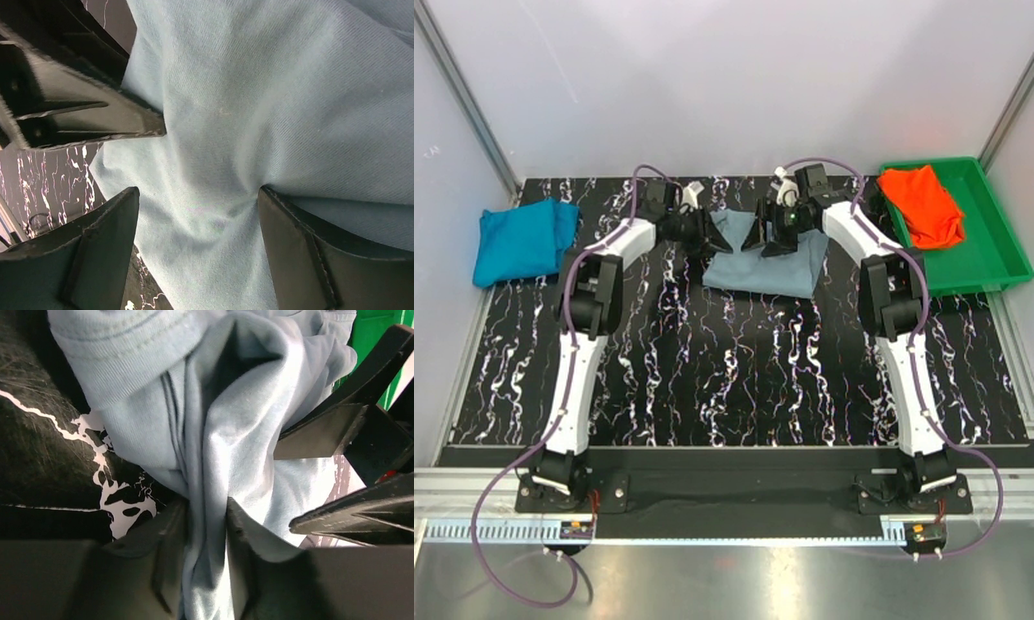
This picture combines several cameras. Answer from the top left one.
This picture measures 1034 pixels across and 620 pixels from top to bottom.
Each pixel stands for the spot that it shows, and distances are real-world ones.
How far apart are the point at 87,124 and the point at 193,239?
3.60 inches

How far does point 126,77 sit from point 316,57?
0.11m

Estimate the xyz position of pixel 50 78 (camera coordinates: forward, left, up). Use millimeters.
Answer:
(144, 81, 40)

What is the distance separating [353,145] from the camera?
10.8 cm

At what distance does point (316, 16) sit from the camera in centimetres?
10.4

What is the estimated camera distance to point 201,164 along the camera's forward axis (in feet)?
0.48

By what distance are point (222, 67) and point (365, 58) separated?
0.06m

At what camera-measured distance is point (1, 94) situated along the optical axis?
138 millimetres

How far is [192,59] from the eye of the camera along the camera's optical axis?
12.9 centimetres

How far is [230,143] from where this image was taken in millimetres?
137

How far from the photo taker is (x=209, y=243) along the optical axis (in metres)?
0.16

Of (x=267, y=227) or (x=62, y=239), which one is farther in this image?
(x=267, y=227)

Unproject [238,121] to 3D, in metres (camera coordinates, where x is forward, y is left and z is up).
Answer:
(0.132, -0.014, 0.016)

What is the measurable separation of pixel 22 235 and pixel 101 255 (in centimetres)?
62.0

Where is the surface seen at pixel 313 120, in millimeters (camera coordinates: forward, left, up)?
(111, -41, 13)

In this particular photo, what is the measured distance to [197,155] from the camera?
0.15 meters

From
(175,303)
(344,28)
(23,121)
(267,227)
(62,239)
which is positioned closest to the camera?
(62,239)

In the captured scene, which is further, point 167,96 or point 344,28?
point 167,96

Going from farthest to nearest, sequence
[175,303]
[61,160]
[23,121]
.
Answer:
[61,160] > [175,303] > [23,121]

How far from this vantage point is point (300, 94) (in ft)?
0.37

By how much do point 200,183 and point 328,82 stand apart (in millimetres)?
77

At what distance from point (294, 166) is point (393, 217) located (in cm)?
4.1

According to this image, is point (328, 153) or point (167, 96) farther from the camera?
point (167, 96)
